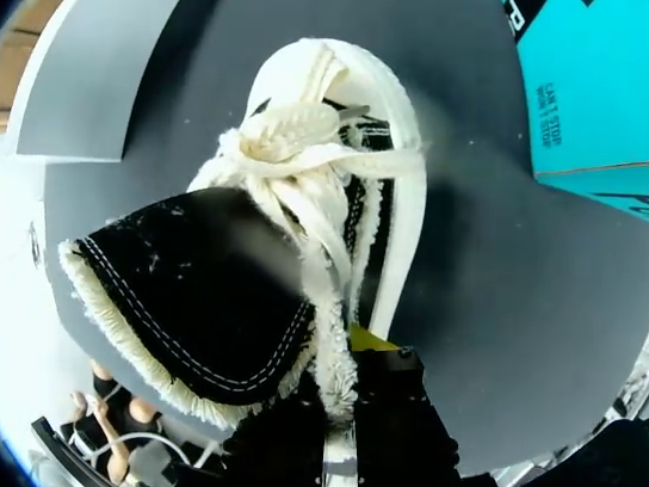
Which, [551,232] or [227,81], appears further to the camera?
[227,81]

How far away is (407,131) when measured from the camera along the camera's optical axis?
11.5 centimetres

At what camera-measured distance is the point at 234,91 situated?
16.9 cm

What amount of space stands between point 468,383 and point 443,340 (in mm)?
60

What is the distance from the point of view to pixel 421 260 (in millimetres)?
164

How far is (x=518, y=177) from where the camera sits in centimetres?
14.0

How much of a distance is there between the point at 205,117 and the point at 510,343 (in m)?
0.321

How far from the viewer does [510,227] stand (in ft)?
0.485

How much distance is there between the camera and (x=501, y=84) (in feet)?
0.425

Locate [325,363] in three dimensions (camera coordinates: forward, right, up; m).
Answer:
(0.077, 0.000, -0.039)

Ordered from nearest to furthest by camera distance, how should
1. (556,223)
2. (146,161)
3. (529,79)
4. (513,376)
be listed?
(529,79)
(556,223)
(513,376)
(146,161)

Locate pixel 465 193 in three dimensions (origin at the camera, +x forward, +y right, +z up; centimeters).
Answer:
(15.1, 9.6, 3.4)

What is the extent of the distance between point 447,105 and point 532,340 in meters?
0.210

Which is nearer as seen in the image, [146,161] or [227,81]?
[227,81]

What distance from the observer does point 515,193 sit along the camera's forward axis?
0.143 meters

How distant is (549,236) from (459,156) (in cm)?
10.2

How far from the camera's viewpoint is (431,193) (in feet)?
0.512

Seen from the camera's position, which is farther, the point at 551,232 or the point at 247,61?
the point at 247,61

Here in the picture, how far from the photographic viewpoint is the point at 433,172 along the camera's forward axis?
0.153 metres

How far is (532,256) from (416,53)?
18.0 cm

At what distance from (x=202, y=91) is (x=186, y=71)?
0.133 ft

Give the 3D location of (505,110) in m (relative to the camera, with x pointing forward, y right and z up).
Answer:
(0.133, 0.134, 0.099)

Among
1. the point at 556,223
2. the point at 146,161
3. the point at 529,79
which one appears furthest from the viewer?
the point at 146,161
